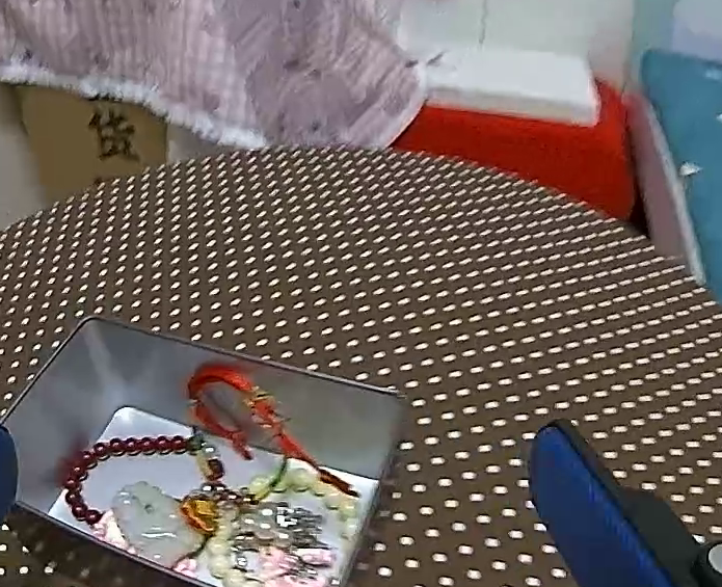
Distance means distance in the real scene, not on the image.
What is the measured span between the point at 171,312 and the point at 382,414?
17.0cm

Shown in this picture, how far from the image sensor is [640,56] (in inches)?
55.29

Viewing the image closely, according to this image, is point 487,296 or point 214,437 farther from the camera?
point 487,296

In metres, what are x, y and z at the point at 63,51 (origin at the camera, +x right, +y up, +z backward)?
(-0.498, 0.411, -0.951)

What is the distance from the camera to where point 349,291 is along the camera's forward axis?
1.239ft

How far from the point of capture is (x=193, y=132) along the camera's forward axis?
0.975 metres

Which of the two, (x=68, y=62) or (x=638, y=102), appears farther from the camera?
(x=638, y=102)

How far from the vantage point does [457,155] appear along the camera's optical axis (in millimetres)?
1348

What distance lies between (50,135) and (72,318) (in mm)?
923

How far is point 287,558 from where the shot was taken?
0.244 meters

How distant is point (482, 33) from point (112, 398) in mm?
1460

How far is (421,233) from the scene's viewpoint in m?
0.420

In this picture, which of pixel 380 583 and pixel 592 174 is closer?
pixel 380 583

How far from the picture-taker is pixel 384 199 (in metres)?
0.447

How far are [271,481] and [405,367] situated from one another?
0.099m

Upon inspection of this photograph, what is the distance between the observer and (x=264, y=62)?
109.8cm

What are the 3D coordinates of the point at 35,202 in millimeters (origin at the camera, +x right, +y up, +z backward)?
(-675, 186, -1209)

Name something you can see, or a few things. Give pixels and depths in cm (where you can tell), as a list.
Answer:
- red cord bracelet (232,392)
- white stone pendant (154,511): 24.8 cm
- silver metal tin (107,371): 28.2 cm
- dark red bead bracelet (117,459)
- round brown polka-dot table (481,298): 37.3 cm
